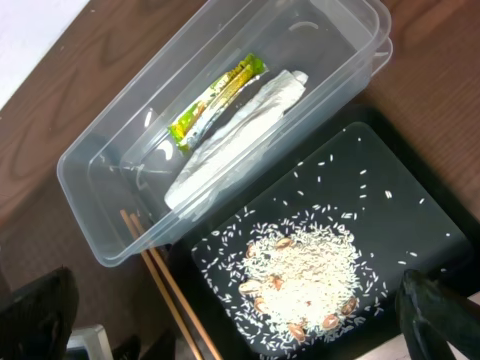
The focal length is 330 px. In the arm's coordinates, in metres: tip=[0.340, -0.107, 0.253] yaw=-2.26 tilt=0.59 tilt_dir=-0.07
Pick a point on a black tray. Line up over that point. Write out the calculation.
Black tray: pixel (430, 228)
Going straight down, the gripper lands at: (324, 221)
Gap right in the picture ≈ 0.096 m
Gap up in the picture ≈ -0.003 m
Picture right, in the arm's axes = (cos(yaw), sin(yaw)) = (cos(-2.26), sin(-2.26)) = (-0.636, -0.772)
Picture up, in the arm's axes = (-sin(yaw), cos(yaw)) = (0.772, -0.636)
Move = gap right · picture right + gap up · picture up = 0.096 · (-0.636, -0.772) + (-0.003) · (0.772, -0.636) = (-0.063, -0.072) m
New position = tip + move = (0.340, -0.107) + (-0.063, -0.072) = (0.277, -0.179) m
Distance to move = √((-0.063)² + (-0.072)²) = 0.096 m
Lined up before moving (within 0.02 m)? 0.096 ≥ 0.02, so no
